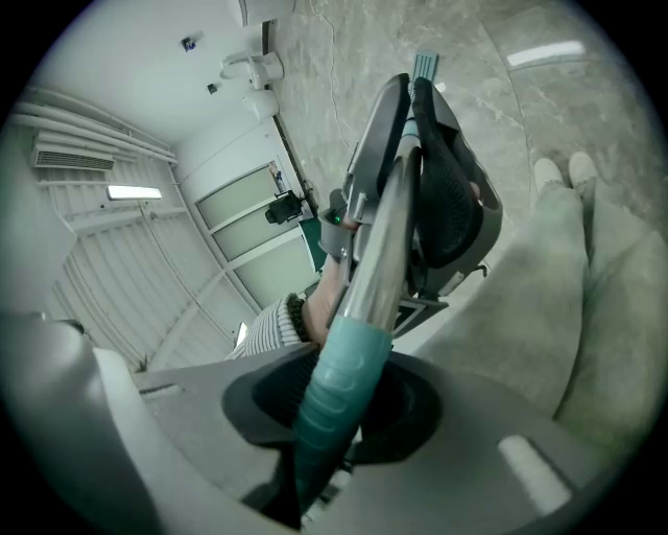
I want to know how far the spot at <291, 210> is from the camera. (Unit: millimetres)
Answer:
About 3304 millimetres.
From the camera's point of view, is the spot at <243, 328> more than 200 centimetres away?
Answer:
Yes.
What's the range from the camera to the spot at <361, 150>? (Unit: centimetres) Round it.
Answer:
About 11 centimetres.
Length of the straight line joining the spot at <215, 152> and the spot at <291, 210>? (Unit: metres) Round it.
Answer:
About 2.26 metres.
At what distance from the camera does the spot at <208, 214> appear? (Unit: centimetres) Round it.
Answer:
About 303 centimetres.
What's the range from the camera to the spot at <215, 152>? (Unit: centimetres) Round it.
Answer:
About 251 centimetres.
